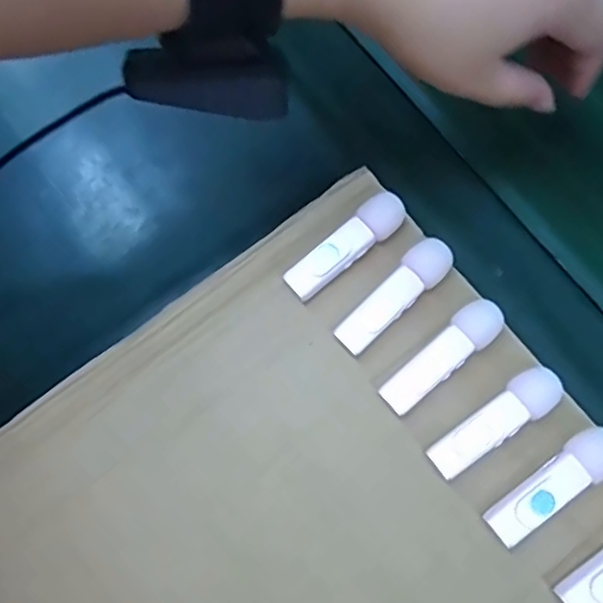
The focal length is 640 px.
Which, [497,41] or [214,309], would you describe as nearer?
[497,41]

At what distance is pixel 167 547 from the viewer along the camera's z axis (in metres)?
0.28

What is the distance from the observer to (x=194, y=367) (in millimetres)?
300

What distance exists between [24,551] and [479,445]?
0.20 metres

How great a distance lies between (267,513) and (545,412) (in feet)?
0.42

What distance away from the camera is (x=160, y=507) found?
0.928ft

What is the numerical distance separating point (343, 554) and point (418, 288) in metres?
0.12

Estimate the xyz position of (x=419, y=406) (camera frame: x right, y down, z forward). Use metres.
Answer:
(0.053, 0.047, 0.285)

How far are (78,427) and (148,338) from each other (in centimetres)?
5.1

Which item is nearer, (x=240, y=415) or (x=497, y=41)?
(x=497, y=41)

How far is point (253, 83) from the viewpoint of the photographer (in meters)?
0.28

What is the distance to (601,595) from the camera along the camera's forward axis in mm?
251

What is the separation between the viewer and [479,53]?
0.26 metres

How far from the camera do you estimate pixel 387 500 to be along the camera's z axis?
27.6cm

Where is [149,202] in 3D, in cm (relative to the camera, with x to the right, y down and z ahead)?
(-9.6, -6.3, 40.0)

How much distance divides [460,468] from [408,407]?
3.3 cm

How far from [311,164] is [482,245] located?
114 millimetres

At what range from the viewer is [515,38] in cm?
26.0

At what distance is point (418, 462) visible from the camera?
278 mm

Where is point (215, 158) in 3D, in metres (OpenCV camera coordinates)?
(-0.053, -0.089, 0.394)

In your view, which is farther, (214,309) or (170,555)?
(214,309)
